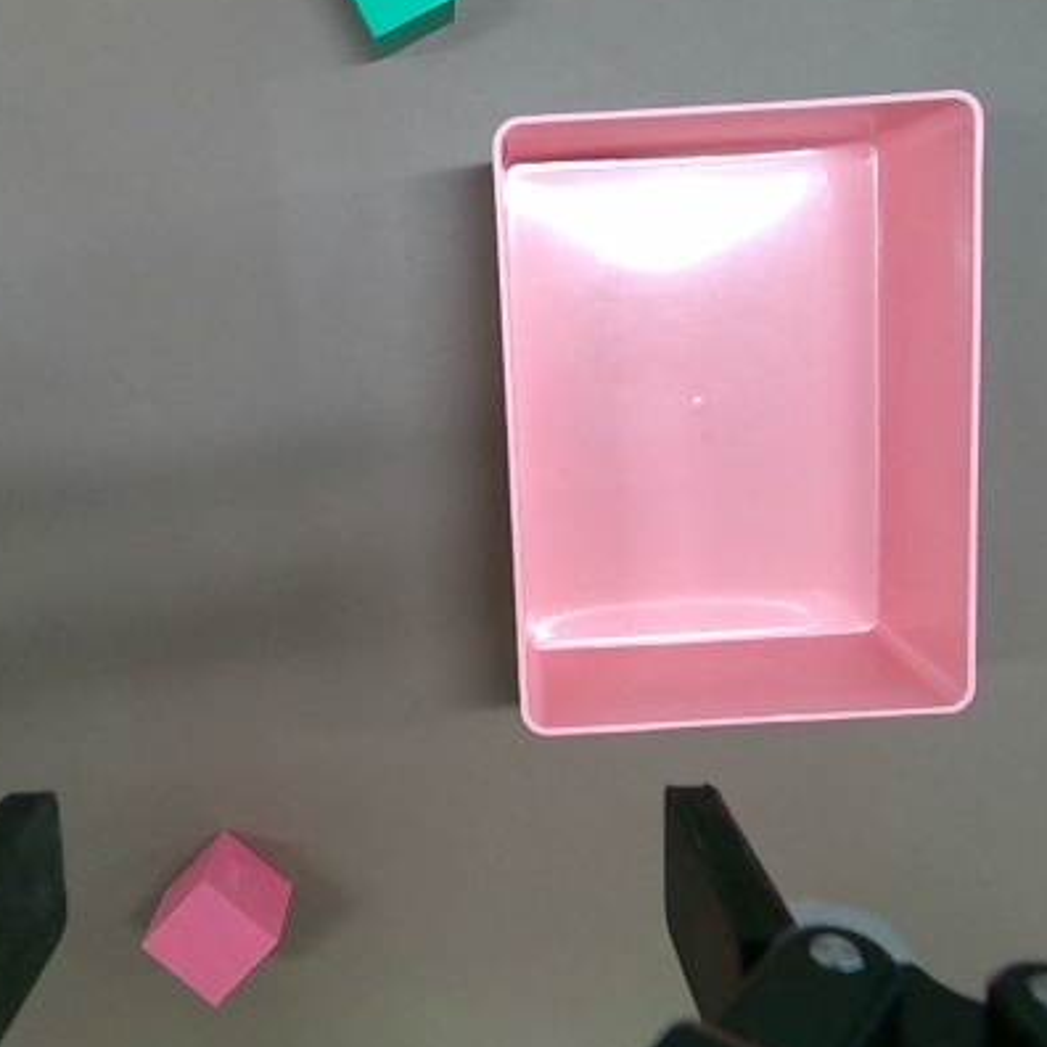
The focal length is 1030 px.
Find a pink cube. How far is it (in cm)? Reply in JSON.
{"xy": [218, 926], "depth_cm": 60.7}
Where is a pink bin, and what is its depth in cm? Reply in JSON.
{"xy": [738, 286], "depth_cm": 60.8}
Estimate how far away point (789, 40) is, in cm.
58.9
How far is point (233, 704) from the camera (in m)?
0.66
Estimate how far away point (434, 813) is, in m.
0.66
